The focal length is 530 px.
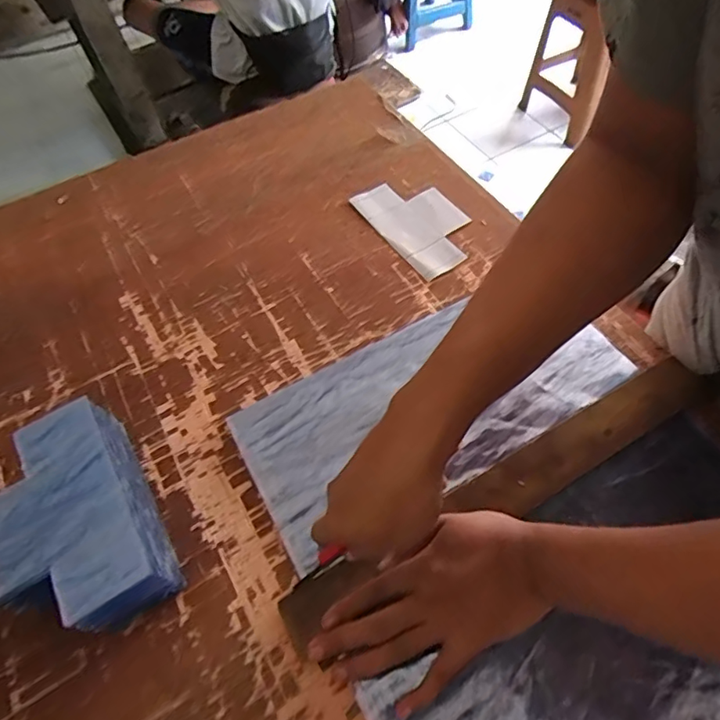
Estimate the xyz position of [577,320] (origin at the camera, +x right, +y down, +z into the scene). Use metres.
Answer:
(0.144, -0.027, 0.344)

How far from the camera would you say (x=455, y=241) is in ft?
2.109

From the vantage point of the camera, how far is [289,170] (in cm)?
73.0

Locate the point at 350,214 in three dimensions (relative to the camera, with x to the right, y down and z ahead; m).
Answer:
(-0.012, -0.189, 0.676)

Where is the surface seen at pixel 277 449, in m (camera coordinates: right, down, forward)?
(-0.076, 0.082, 0.506)

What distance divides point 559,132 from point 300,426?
2.068 metres

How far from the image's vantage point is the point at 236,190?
715 millimetres

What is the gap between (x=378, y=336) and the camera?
0.574m

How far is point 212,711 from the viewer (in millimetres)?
412

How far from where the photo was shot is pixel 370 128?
2.511 ft

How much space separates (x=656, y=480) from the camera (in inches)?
18.36

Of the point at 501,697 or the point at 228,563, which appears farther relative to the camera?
the point at 228,563

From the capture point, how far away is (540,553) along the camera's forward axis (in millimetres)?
390

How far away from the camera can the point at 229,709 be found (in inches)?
16.17

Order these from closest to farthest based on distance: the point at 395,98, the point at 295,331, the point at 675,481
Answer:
the point at 675,481 → the point at 295,331 → the point at 395,98

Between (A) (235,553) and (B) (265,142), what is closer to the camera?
(A) (235,553)

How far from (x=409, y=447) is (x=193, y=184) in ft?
1.809

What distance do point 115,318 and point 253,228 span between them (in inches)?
7.62

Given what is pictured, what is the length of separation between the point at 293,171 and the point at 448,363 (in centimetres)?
49.3

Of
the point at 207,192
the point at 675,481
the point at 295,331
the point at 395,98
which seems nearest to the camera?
the point at 675,481

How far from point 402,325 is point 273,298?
15.3cm

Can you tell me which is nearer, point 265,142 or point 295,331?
point 295,331

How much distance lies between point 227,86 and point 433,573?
4.647 ft
